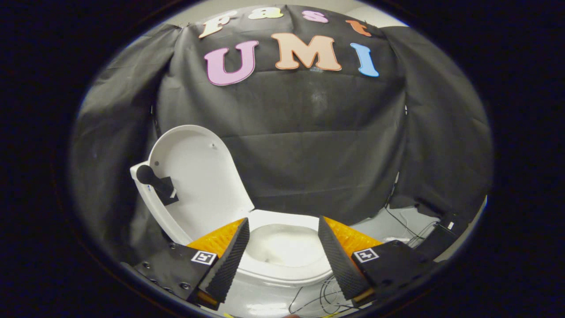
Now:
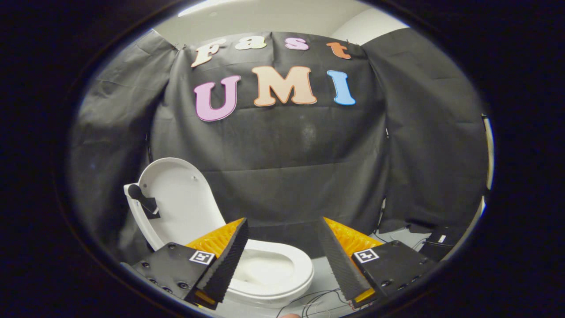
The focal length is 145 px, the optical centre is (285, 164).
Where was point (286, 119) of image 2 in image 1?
[310, 83]
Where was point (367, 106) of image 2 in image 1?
[389, 80]
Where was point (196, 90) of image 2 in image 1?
[206, 57]
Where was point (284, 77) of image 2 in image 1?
[307, 44]
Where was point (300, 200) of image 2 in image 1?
[321, 167]
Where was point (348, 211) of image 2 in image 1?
[367, 182]
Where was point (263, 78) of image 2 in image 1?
[284, 43]
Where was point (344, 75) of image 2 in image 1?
[367, 49]
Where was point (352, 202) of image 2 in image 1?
[370, 172]
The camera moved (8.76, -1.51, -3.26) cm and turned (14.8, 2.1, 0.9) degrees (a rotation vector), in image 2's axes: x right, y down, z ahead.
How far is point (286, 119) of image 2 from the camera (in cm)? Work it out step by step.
Same point in image 1: (310, 83)
Lens distortion: too large to triangulate
Depth by eye ≈ 73.3 cm
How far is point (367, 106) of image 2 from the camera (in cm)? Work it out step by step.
Same point in image 1: (389, 80)
Lens distortion: too large to triangulate
Depth by eye ≈ 78.3 cm
